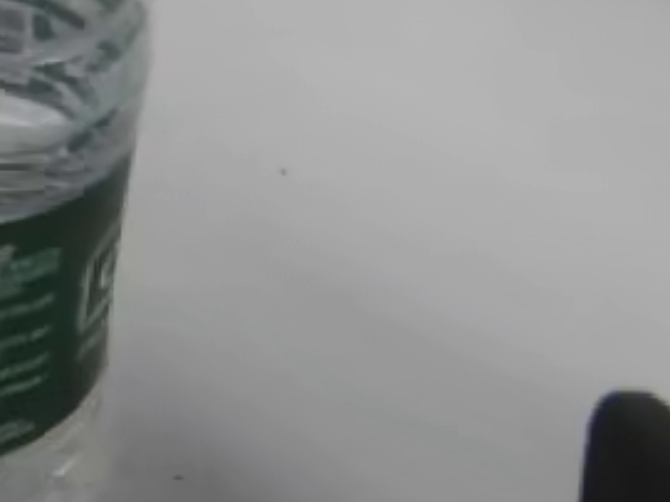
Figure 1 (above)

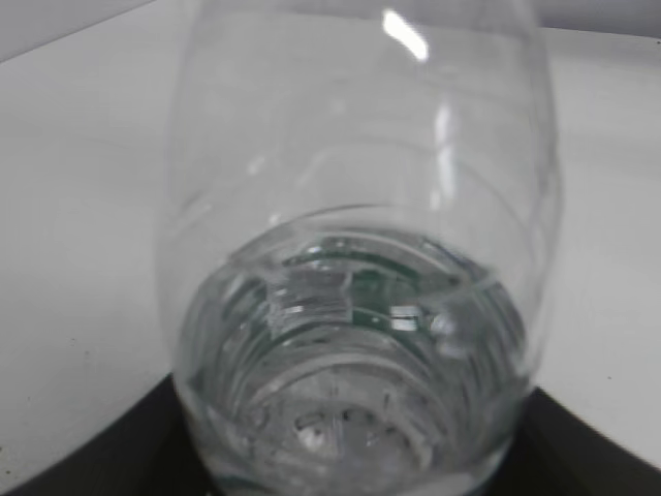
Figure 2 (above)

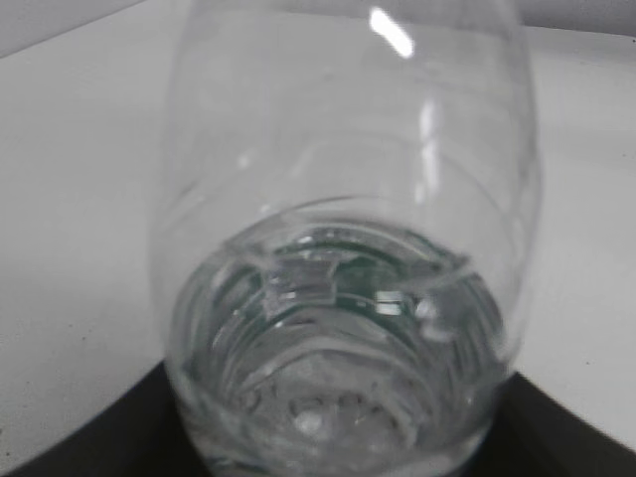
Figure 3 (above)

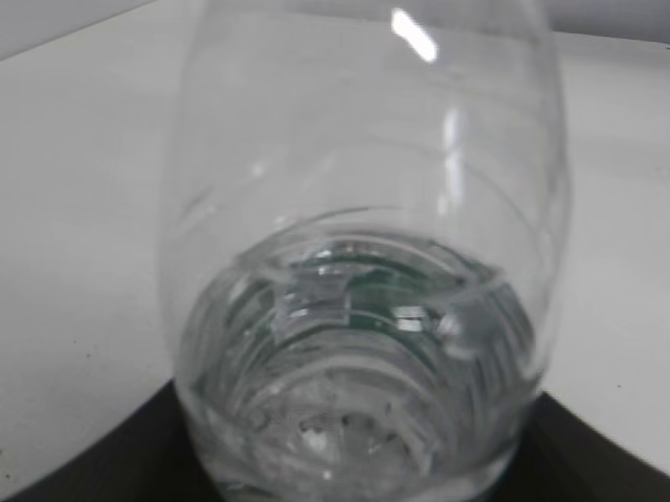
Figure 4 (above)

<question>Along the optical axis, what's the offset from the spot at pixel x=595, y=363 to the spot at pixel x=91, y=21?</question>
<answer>The front-to-back separation from the spot at pixel x=595, y=363 back to the spot at pixel x=91, y=21 is 33.0 cm.</answer>
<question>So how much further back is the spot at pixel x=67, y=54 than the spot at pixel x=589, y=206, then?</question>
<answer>Depth-wise, the spot at pixel x=67, y=54 exceeds the spot at pixel x=589, y=206 by 15.0 cm.</answer>
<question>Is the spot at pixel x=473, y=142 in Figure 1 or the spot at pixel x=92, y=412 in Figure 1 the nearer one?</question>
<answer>When the spot at pixel x=473, y=142 in Figure 1 and the spot at pixel x=92, y=412 in Figure 1 are compared by distance to the camera, the closer is the spot at pixel x=92, y=412 in Figure 1.</answer>
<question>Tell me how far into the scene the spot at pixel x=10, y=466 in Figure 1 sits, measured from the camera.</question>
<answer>The camera sees the spot at pixel x=10, y=466 in Figure 1 at a depth of 19.8 cm.</answer>
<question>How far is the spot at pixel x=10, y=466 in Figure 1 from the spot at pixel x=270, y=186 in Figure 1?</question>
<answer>Measured in 3D, the distance from the spot at pixel x=10, y=466 in Figure 1 to the spot at pixel x=270, y=186 in Figure 1 is 10.3 cm.</answer>
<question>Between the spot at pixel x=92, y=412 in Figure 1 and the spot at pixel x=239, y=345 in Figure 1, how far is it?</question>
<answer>The vector from the spot at pixel x=239, y=345 in Figure 1 to the spot at pixel x=92, y=412 in Figure 1 has a length of 3.9 cm.</answer>
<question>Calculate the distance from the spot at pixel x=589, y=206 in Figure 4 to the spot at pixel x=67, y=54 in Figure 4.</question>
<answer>Measured point to point, the spot at pixel x=589, y=206 in Figure 4 and the spot at pixel x=67, y=54 in Figure 4 are 38.6 cm apart.</answer>
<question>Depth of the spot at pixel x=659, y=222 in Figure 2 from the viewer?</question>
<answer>Along the camera's viewing axis, the spot at pixel x=659, y=222 in Figure 2 is 23.9 cm out.</answer>
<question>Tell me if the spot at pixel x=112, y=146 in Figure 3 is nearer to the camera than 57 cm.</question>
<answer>Yes</answer>
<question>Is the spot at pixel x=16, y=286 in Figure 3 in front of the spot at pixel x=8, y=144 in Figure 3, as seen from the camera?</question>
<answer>Yes</answer>
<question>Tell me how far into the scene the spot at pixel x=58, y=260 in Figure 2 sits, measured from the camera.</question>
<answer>The z-distance from the camera to the spot at pixel x=58, y=260 in Figure 2 is 20.6 cm.</answer>
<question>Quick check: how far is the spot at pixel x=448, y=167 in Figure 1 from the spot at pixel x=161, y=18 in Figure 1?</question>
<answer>Straight-line distance, the spot at pixel x=448, y=167 in Figure 1 to the spot at pixel x=161, y=18 in Figure 1: 8.9 cm.</answer>
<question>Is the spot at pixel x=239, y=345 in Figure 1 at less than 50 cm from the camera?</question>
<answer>Yes</answer>
